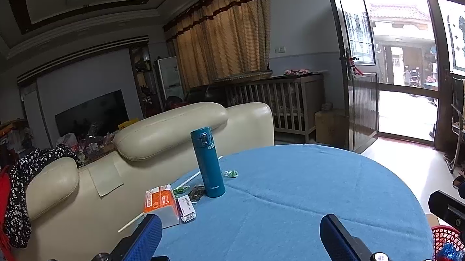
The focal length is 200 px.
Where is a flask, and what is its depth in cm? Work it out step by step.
Position in the image: (207, 162)
Opposite edges: (198, 165), (218, 160)
Span in pixels = √((218 − 198)² + (165 − 160)²) = 21 px
Actual span ≈ 6.2 cm
Distance from the camera = focal length × actual span / span in pixels = 200 × 6.2 / 21 = 59.0 cm
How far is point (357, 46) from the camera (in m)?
1.494
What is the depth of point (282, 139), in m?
2.493
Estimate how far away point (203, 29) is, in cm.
329.7
